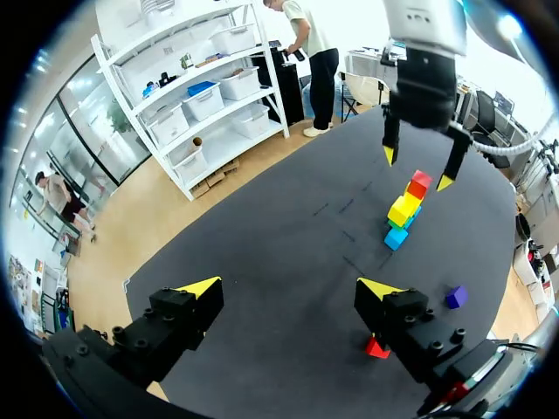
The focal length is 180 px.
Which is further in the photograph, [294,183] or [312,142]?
[312,142]

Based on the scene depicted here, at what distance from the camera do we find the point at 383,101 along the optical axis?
45.80 inches

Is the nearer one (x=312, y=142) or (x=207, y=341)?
(x=207, y=341)

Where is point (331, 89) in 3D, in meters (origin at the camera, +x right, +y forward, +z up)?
(0.362, 1.251, 1.036)

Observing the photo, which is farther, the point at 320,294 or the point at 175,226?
the point at 175,226

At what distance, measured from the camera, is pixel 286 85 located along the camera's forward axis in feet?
4.92

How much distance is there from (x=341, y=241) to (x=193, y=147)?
1.41 m

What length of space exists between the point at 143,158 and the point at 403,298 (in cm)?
342.2

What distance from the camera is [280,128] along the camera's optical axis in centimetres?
162.2

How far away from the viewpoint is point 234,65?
4.172ft

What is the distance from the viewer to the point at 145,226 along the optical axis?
142.5 centimetres

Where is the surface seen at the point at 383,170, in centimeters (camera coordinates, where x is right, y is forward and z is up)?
(23.4, 39.8, 10.5)

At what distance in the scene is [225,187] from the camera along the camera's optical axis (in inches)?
58.71

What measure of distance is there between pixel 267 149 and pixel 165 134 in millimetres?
951

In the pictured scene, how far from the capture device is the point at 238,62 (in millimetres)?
1273

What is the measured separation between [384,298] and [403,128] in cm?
63.4

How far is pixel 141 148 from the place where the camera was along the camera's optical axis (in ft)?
7.06
